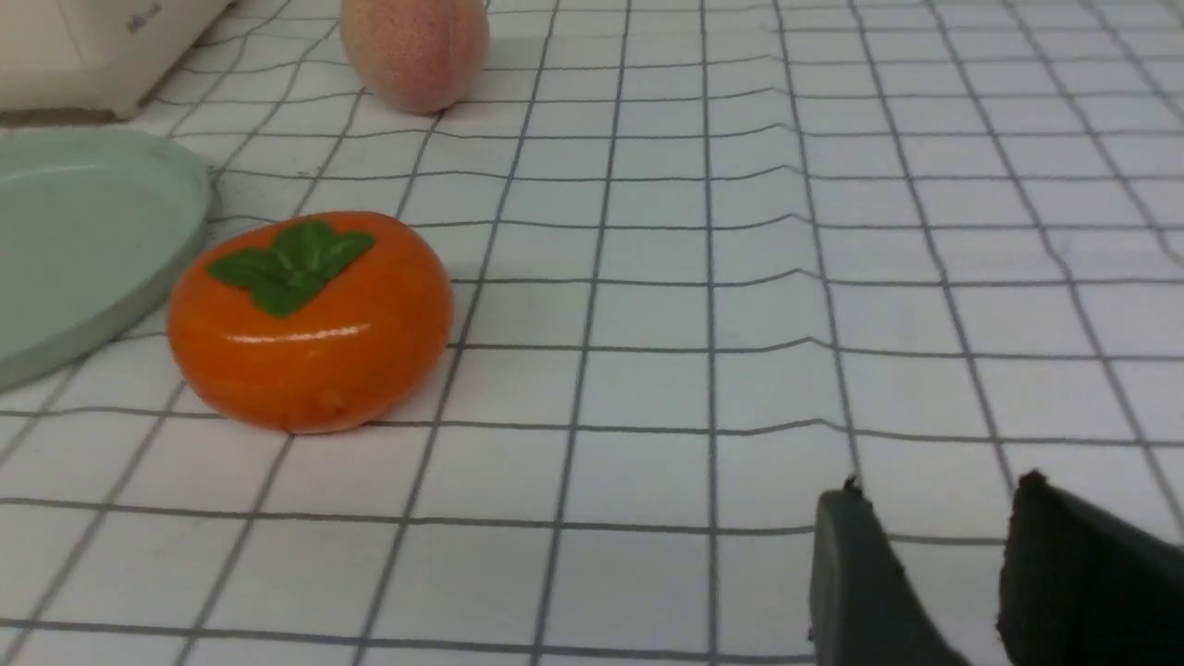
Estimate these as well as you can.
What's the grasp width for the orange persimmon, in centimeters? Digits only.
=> 8
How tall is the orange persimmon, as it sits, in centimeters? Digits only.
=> 6
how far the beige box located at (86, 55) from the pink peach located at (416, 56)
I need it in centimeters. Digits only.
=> 17
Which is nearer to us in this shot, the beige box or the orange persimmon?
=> orange persimmon
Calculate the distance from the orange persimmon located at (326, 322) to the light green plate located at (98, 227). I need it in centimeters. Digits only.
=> 20
